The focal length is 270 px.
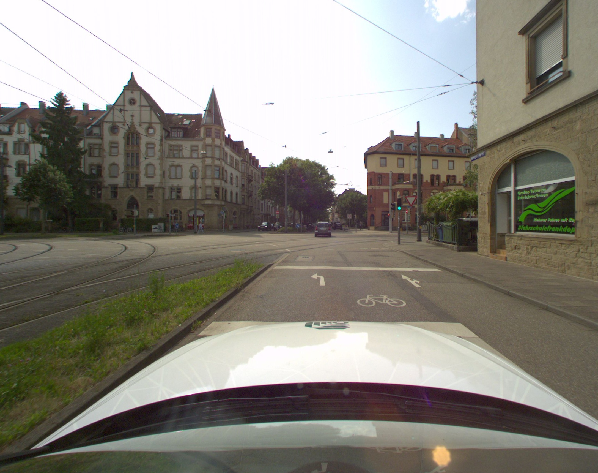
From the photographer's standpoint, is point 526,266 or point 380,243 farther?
point 380,243

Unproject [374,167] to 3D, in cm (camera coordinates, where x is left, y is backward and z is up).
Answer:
(-1420, -4793, 1267)

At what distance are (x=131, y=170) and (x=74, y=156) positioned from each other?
6.88m

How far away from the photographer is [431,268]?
8638 millimetres

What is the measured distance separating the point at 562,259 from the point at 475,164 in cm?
572

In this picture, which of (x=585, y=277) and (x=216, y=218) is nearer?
(x=585, y=277)

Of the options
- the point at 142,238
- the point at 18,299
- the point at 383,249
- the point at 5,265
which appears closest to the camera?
the point at 18,299

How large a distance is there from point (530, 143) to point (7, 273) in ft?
54.8

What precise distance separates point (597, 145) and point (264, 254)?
11511 mm

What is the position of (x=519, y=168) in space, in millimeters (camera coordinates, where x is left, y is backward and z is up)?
(-7846, -8669, 2374)

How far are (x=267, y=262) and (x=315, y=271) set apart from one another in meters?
2.37

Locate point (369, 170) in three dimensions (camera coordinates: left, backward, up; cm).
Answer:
(-1334, -4891, 1233)

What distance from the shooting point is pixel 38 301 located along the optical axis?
18.5 feet

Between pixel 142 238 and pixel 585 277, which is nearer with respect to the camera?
pixel 585 277

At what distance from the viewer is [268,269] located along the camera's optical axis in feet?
28.8

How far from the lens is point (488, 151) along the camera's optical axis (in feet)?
33.0

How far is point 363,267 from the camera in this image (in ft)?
29.3

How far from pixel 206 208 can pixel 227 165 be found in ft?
31.4

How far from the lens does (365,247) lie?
16.2 meters

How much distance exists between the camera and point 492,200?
9997 mm

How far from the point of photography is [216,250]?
14.6 m

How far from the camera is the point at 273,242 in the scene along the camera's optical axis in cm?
1981

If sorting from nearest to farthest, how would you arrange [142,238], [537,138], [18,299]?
[18,299] < [537,138] < [142,238]
